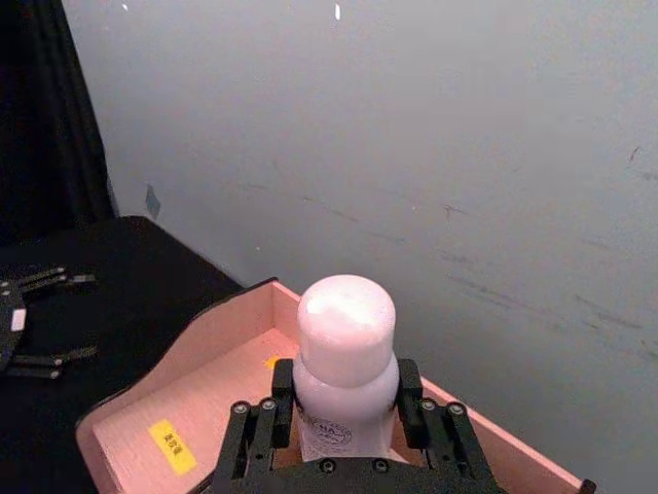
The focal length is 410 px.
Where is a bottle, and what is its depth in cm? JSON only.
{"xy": [345, 376], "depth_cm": 13.4}
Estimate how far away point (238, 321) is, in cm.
36.7
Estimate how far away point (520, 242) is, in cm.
29.4
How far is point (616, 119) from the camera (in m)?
0.229
